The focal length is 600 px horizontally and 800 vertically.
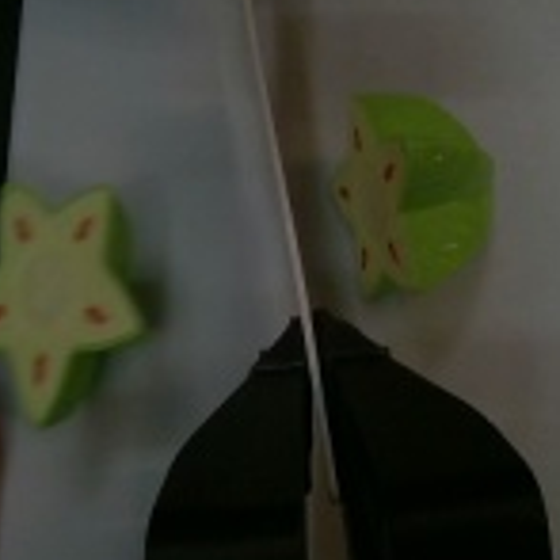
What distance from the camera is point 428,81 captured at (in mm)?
219

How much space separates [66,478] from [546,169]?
181 millimetres

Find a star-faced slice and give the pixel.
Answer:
[43, 302]

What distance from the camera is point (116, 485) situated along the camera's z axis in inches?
7.11

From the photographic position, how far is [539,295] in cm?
20.3

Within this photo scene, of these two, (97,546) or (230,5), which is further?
(230,5)

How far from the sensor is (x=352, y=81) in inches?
8.49

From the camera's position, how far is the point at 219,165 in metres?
0.204

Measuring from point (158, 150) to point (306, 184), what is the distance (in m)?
0.051

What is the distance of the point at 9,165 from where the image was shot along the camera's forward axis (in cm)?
19.9

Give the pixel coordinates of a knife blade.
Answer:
[272,142]

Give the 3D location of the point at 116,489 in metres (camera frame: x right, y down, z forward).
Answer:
(-0.048, 0.046, 0.180)

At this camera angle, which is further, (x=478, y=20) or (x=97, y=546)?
(x=478, y=20)

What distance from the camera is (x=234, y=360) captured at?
19.1 centimetres

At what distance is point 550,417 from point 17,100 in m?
0.196

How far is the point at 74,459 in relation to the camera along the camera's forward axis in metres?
0.181

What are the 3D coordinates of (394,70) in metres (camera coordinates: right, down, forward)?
(0.043, -0.059, 0.218)

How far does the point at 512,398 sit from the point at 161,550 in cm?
15.2
